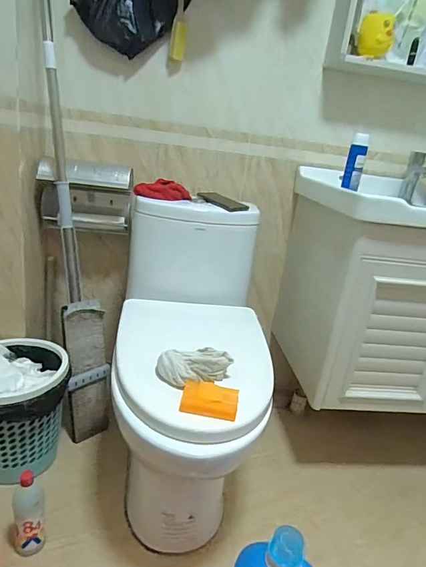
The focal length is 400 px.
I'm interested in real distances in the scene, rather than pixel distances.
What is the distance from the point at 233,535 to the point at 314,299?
605mm

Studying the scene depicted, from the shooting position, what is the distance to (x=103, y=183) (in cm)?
104.4

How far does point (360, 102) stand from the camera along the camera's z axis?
114.2cm

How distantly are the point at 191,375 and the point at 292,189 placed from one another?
722mm

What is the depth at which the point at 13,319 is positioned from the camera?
1.065m

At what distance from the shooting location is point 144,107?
1.105m

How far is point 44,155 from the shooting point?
107.6cm

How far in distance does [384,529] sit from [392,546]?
52 millimetres

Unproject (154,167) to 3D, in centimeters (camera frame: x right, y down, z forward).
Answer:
(-17.1, -34.1, 116.1)

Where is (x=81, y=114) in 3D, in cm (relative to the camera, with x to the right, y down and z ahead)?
(-36.1, -46.3, 108.4)

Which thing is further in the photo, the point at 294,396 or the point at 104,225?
the point at 294,396

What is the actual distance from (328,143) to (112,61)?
653 millimetres

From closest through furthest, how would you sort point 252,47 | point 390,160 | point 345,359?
point 345,359 → point 252,47 → point 390,160

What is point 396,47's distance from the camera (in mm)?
1079

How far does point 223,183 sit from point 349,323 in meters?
0.573

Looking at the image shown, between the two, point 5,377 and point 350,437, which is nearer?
point 5,377

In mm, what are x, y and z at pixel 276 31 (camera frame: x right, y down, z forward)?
(165, -660, 1038)

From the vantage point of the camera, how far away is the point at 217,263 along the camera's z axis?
1119 millimetres

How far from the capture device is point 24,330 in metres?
1.084

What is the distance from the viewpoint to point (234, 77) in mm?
1086

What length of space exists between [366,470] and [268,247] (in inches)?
29.56

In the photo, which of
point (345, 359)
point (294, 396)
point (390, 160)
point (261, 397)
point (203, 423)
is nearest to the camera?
point (203, 423)

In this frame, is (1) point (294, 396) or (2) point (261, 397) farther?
(1) point (294, 396)
